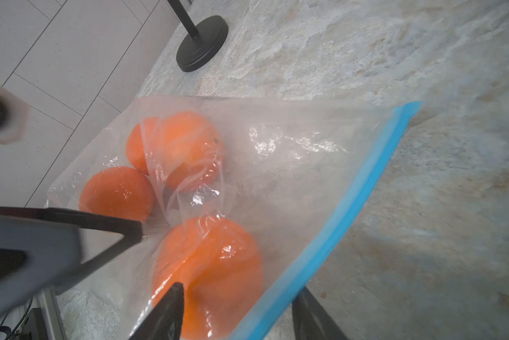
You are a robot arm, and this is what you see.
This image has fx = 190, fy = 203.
> What is the bag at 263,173's position relative to the fingertips, in the tool frame? Give it in millimetres. Roughly is fine.
26 mm to the right, 3 mm up, 121 mm forward
> For the next grasp on the orange at 117,193, shift left or shift right?
Left
> Along the gripper's forward direction, how far do the fingertips have left to the orange at 117,193? Give it in millimetres. Roughly is fine.
Roughly 101 mm
